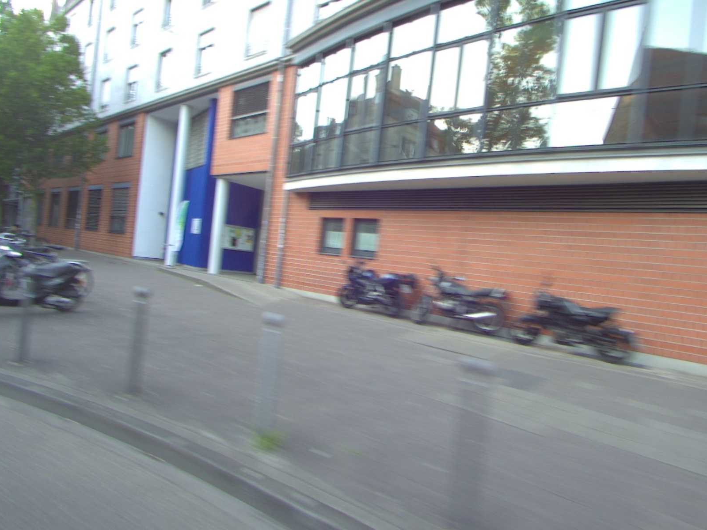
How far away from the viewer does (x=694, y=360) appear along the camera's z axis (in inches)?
266

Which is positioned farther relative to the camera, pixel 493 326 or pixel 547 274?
pixel 493 326

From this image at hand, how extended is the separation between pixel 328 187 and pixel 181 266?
1068cm

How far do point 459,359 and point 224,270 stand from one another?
14.4 meters

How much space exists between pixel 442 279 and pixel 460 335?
4.68ft

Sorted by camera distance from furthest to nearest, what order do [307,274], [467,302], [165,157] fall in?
[165,157] > [307,274] > [467,302]

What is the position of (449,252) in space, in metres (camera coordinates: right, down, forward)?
(2.22, -0.27, 9.95)

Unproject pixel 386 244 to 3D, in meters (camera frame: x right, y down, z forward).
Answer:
(0.85, -0.50, 11.19)

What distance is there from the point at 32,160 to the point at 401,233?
17853 mm

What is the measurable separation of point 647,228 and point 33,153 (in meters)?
22.7

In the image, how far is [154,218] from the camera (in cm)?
2254

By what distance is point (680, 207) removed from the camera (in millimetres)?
7065

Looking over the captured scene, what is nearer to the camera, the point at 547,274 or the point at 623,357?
the point at 623,357

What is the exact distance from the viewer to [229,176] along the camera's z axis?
16.6 m

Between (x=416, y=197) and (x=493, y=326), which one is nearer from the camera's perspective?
(x=493, y=326)

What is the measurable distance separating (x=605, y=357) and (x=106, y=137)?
22.9 meters

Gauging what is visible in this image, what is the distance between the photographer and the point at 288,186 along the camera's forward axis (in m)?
13.4

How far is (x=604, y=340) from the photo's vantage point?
690 centimetres

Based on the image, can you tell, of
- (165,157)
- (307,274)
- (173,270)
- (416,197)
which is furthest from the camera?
(165,157)

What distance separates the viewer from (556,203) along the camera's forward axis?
8.43 meters

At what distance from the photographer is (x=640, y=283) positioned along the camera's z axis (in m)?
7.34

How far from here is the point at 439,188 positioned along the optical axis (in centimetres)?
1024

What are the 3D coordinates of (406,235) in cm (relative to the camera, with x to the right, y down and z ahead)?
(131, -70, 1079)
